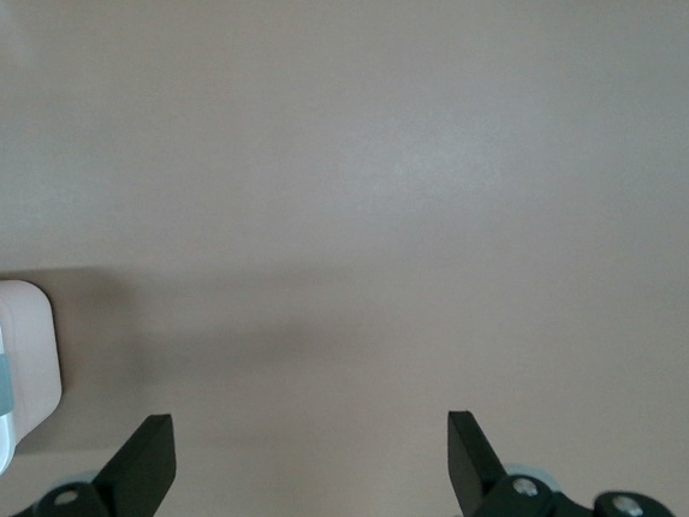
(1) What's the distance to the spot at pixel (x=634, y=177) from the camera position?
A) 0.597 m
B) 0.350 m
Solution: A) 0.597 m
(2) Depth estimate for the spot at pixel (x=141, y=172), please.
A) 0.303 m
B) 0.608 m
C) 1.221 m
D) 2.453 m
Solution: B) 0.608 m
(3) Estimate how far from the lens the spot at pixel (x=569, y=262) is.
A) 0.881 m
B) 0.611 m
Solution: B) 0.611 m
(4) distance camera the spot at pixel (x=185, y=396)
A) 0.327 m
B) 0.168 m
C) 0.640 m
D) 0.086 m
Solution: C) 0.640 m
(5) Tell me the distance from the viewpoint to the spot at pixel (x=446, y=512).
A) 4.172 m
B) 2.248 m
C) 1.212 m
D) 0.653 m
Solution: D) 0.653 m
(6) What's the range from the camera to the spot at pixel (x=287, y=150)?
A) 0.602 m
B) 0.902 m
Solution: A) 0.602 m
(7) In this picture, how far from the camera is the spot at pixel (x=496, y=230)?
A) 0.609 m
B) 1.119 m
Solution: A) 0.609 m
(8) Can you measure the spot at pixel (x=496, y=230) to the spot at pixel (x=569, y=262)?
A) 0.107 m
B) 0.206 m
Solution: A) 0.107 m
